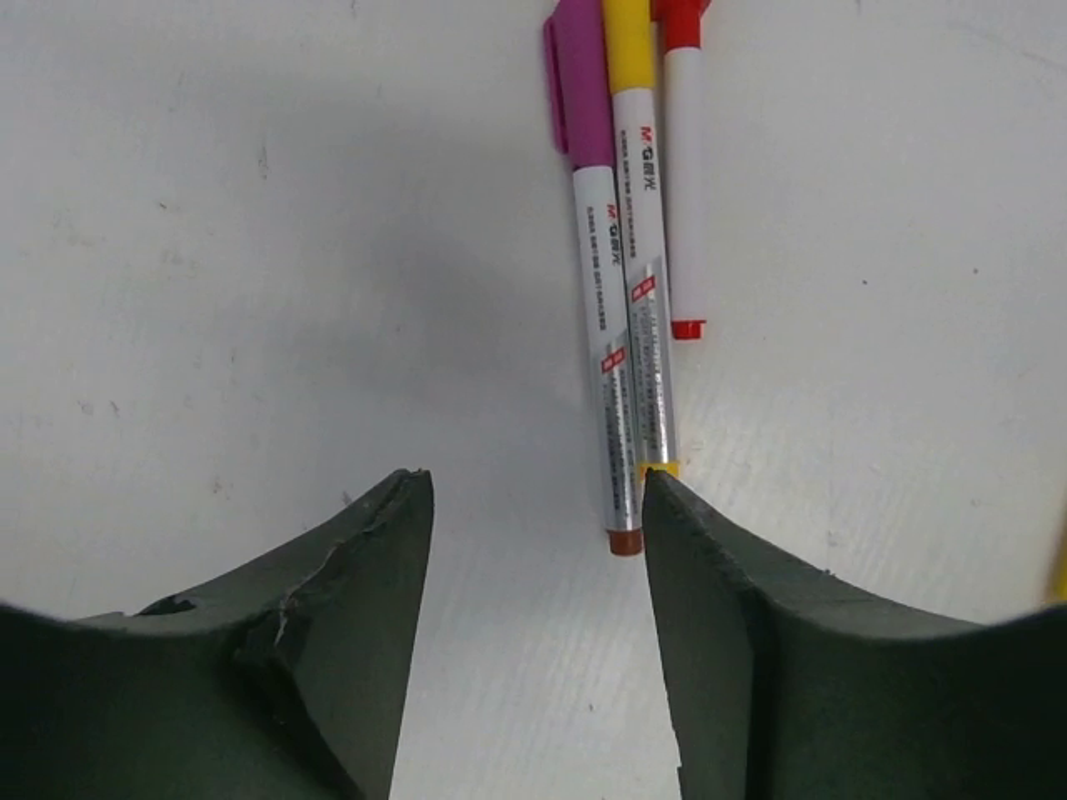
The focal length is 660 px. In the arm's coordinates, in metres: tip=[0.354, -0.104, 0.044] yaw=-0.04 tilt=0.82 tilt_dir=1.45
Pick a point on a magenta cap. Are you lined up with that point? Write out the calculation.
Magenta cap: at (576, 59)
Going straight down, the gripper lands at: (527, 467)
Error right in the image ~ 0.010 m
Error up in the image ~ 0.101 m
Image right, in the arm's axes = (cos(yaw), sin(yaw)) = (cos(-0.04), sin(-0.04)) = (0.999, -0.040)
Image up, in the arm's axes = (-sin(yaw), cos(yaw)) = (0.040, 0.999)
Move = error right * image right + error up * image up = 0.010 * (0.999, -0.040) + 0.101 * (0.040, 0.999) = (0.014, 0.100) m
Goal = tip + move = (0.354, -0.104) + (0.014, 0.100) = (0.368, -0.004) m
Distance to move = sqrt(0.014**2 + 0.100**2) = 0.101 m
Lined up (within 0.02 m)? 0.101 >= 0.02, so no
